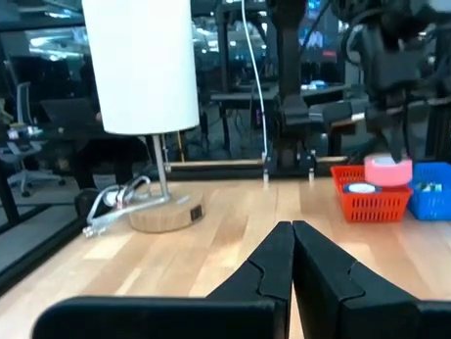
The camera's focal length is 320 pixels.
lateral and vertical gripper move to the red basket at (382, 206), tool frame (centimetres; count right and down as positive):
[18.7, 16.1]
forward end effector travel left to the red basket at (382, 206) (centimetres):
37.5
